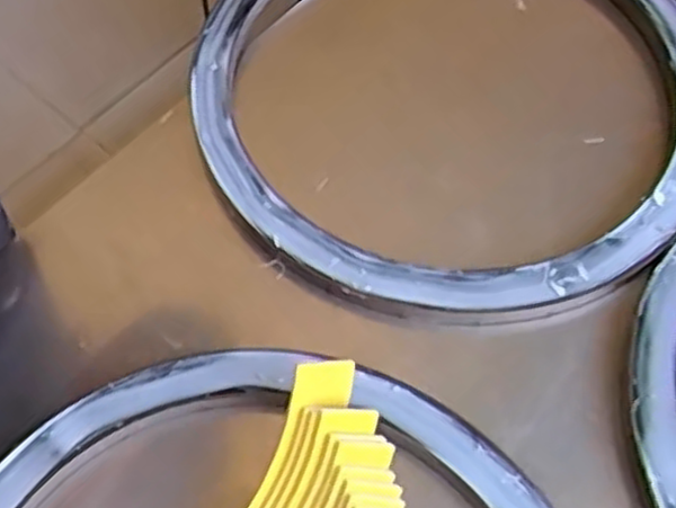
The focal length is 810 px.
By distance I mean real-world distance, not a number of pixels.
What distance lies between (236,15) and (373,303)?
0.24 metres

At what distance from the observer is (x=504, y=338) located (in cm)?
47.7

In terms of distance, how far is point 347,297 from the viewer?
0.48 m

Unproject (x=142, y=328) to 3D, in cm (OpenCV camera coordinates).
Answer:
(-11.5, 4.3, 46.5)

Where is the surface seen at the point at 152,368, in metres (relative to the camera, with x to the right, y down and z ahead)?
(-0.103, 0.063, 0.440)

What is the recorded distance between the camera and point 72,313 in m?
0.50

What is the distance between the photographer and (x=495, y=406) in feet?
1.52

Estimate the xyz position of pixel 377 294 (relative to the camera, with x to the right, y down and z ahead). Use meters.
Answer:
(0.021, 0.023, 0.472)

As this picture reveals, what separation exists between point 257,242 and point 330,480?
177 mm

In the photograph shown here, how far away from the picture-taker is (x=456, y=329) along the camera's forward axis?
47.7 centimetres

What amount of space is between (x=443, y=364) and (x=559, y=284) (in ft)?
0.26

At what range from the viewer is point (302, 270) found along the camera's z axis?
0.48 metres

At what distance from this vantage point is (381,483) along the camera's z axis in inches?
14.61

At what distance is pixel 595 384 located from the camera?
45.8 centimetres

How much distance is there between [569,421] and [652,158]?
0.593ft

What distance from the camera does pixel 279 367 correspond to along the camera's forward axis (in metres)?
0.44

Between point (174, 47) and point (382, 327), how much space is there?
56.07 inches

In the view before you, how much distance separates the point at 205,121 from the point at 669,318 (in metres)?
0.30
